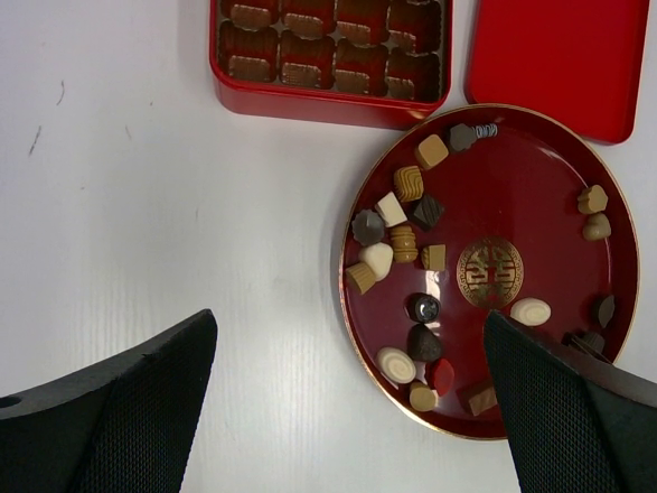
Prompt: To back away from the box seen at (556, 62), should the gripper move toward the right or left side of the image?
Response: left

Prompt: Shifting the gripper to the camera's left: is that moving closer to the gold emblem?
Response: no

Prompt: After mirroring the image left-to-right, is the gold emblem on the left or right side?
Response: left

